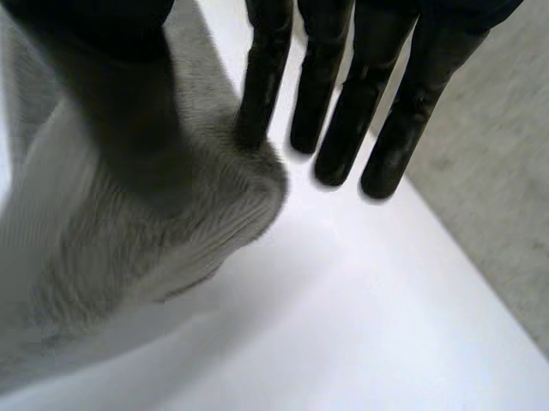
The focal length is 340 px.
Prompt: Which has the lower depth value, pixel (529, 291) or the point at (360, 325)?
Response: It's the point at (360, 325).

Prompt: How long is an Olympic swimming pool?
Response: 50 metres

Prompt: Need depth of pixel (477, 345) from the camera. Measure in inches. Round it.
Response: 20 in, roughly.

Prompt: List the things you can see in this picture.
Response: There are black robot fingers, a grey cloth, a white surface and a speckled grey area that looks like floor.

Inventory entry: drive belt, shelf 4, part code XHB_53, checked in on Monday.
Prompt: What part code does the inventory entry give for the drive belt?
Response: The part code given for the drive belt is XHB_53.

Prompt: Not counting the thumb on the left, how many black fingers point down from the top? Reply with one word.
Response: Four

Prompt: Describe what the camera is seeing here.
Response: A black robotic hand reaches down from the top of the view, with its thumb over a soft grey cloth on the left. The cloth lies on a smooth white surface. A speckled grey area, which looks like a floor, shows beyond the edge on the right.

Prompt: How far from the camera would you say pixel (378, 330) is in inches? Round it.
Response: That's 17 in.

